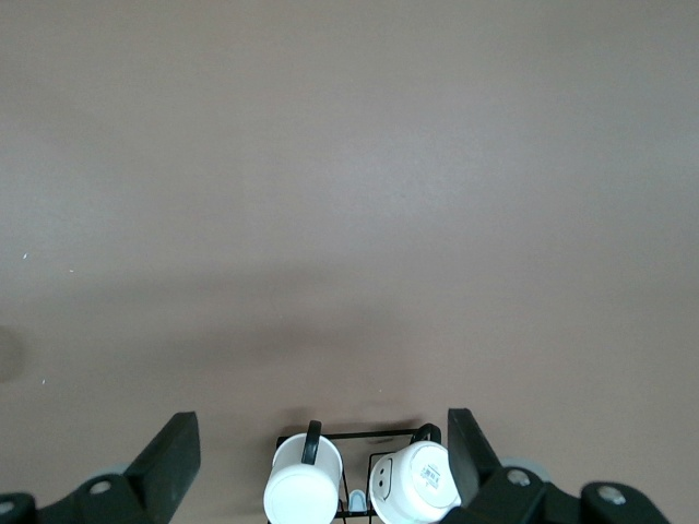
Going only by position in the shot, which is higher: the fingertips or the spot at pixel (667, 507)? The fingertips.
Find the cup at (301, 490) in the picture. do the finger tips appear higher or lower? Higher.
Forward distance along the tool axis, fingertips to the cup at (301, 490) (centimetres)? Around 28.7 cm.
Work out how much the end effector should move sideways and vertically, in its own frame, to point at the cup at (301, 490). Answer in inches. 1.7 in to the left, then 9.1 in down.
